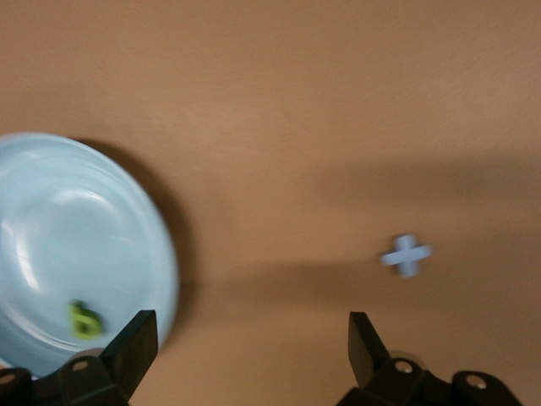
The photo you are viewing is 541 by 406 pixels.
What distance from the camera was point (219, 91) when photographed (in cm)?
23.3

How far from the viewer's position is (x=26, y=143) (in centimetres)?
23.4

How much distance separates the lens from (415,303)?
0.238 metres

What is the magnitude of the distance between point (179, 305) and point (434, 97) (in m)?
0.242

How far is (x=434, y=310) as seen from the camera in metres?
0.237

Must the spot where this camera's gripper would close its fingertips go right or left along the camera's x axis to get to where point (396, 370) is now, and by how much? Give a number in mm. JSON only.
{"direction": "right", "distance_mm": 49}

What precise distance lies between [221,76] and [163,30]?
0.053m

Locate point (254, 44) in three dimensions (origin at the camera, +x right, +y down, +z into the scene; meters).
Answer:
(-0.013, -0.112, 0.224)

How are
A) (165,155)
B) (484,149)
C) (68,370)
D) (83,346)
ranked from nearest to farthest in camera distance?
(68,370), (484,149), (165,155), (83,346)

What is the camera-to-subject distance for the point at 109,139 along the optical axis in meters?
0.249

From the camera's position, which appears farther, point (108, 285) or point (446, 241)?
point (108, 285)

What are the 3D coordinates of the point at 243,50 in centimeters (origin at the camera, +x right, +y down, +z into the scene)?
(-2.1, -10.8, 22.6)

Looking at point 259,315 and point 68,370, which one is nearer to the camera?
point 68,370

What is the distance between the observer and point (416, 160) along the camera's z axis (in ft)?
0.730

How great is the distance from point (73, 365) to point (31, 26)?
0.259 meters

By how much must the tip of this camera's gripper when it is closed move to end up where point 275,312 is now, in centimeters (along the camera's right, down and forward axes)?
(1.2, 2.0, 8.9)

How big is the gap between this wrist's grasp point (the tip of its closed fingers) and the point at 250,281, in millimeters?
88

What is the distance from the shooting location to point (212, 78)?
23.2 cm

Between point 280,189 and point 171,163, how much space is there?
8.4cm

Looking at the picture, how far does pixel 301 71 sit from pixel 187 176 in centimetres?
11.1

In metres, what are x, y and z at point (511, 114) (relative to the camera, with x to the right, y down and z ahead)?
(0.155, -0.060, 0.210)

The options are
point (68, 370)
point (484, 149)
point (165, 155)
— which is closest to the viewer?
point (68, 370)

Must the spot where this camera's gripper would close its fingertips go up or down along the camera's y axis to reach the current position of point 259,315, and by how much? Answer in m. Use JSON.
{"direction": "down", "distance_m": 0.023}

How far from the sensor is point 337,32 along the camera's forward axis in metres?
0.216

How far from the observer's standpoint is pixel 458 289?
23.2 centimetres

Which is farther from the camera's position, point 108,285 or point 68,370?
point 108,285

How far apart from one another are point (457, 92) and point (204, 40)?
17.5 centimetres
